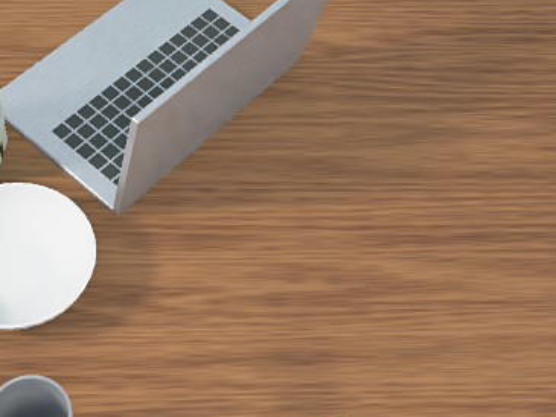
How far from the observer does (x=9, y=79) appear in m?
1.049

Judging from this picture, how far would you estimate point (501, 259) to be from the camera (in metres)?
1.017

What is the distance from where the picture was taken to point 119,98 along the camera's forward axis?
1.041 m

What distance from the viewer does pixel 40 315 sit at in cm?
88.7

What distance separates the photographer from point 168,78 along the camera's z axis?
1066mm

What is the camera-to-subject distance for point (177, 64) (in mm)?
1080

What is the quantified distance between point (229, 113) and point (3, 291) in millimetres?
318

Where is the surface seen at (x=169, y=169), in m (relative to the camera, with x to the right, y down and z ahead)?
(-0.119, -0.043, 1.004)

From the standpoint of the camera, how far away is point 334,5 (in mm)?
1180

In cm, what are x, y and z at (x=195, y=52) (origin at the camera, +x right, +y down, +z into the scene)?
(-9.9, -18.6, 109.3)

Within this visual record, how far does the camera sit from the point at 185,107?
88.0 centimetres

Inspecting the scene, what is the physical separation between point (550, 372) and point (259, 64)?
437 mm

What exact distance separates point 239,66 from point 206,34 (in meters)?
0.197

